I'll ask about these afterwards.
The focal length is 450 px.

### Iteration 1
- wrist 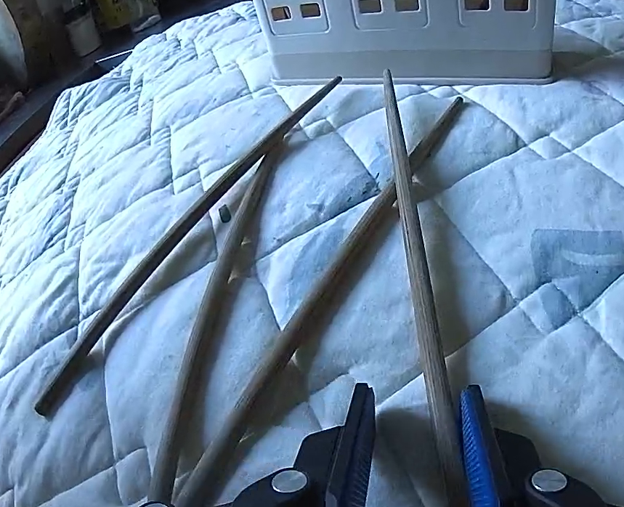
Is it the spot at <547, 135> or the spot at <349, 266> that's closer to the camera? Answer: The spot at <349, 266>.
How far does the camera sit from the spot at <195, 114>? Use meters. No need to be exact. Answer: 0.30 meters.
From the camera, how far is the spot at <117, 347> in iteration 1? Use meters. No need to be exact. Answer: 0.17 meters.
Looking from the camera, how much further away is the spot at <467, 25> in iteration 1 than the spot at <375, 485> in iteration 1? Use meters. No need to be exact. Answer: 0.11 meters.

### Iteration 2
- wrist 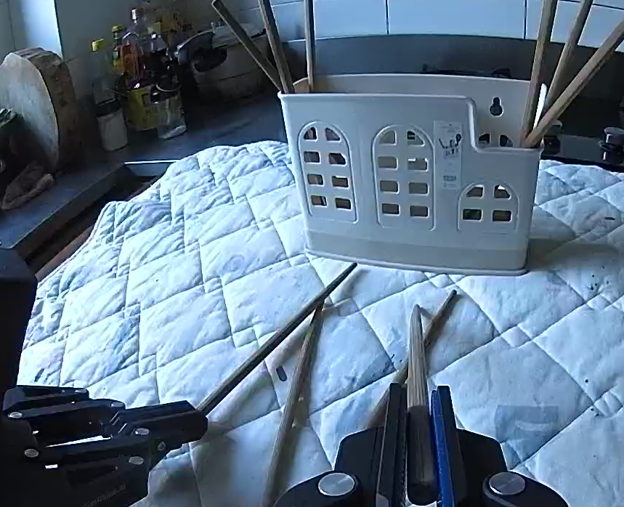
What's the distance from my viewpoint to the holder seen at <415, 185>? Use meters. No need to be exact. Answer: 0.32 meters.
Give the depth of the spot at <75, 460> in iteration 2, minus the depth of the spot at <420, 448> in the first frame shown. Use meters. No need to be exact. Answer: 0.05 meters.

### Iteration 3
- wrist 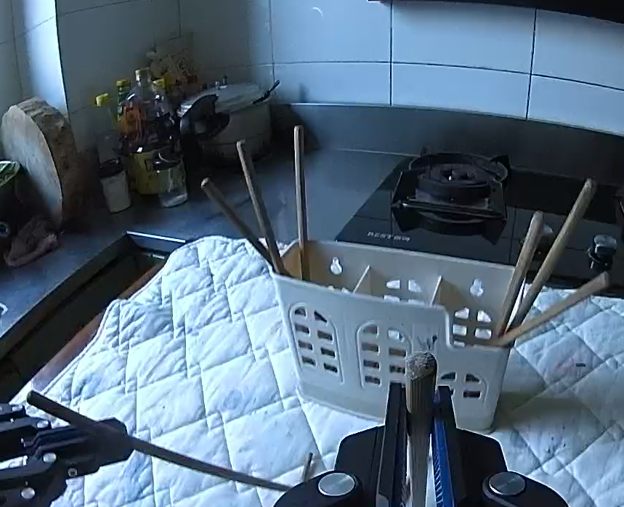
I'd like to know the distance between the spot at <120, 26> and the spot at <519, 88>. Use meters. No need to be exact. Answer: 1.01 meters.
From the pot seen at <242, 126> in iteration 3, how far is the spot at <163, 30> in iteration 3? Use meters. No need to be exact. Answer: 0.45 meters.

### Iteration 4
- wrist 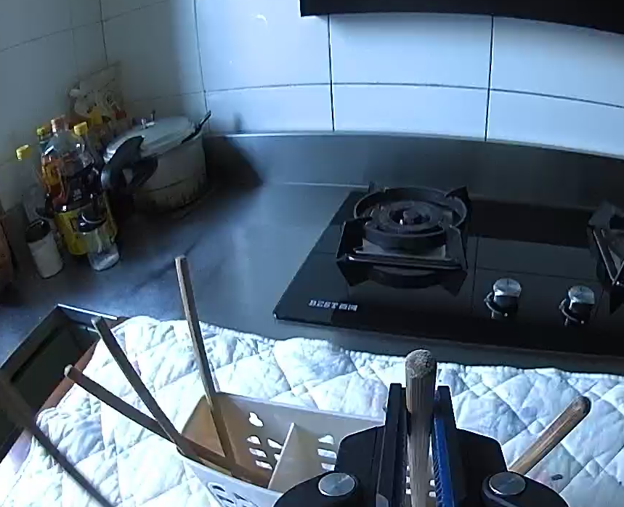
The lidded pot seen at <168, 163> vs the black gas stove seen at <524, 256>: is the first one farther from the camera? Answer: Yes.
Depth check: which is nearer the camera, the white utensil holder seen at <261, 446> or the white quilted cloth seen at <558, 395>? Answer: The white utensil holder.
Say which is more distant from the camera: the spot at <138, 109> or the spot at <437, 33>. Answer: The spot at <138, 109>.
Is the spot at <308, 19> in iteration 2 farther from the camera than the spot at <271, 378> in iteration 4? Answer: No.
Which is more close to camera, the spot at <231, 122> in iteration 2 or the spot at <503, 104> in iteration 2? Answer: The spot at <503, 104> in iteration 2.
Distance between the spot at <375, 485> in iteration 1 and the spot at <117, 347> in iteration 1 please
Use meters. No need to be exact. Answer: 0.12 meters.
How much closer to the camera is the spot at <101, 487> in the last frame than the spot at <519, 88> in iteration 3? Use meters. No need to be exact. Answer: 0.49 meters.
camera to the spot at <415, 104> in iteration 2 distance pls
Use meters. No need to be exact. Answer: 0.28 meters.
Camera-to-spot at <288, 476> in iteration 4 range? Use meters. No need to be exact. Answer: 0.27 meters.
